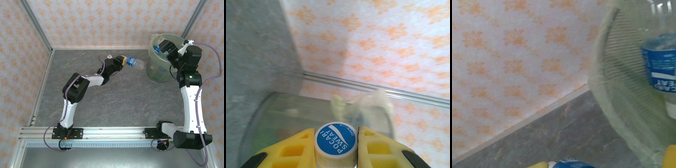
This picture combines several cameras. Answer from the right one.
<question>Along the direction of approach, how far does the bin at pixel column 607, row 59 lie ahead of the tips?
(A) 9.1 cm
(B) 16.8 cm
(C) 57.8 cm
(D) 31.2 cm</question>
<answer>(B)</answer>
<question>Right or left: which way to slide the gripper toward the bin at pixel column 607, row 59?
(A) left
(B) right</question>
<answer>(B)</answer>
